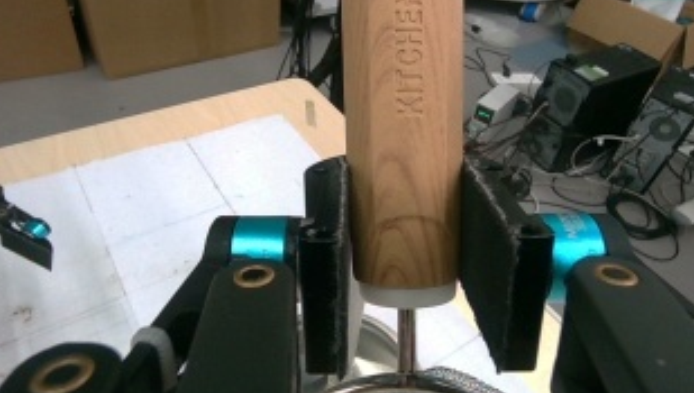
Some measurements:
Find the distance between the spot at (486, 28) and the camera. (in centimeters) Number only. 251.8
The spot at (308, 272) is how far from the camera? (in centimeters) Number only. 7.6
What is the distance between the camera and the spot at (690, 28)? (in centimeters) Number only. 204.2
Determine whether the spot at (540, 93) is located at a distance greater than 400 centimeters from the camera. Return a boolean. false
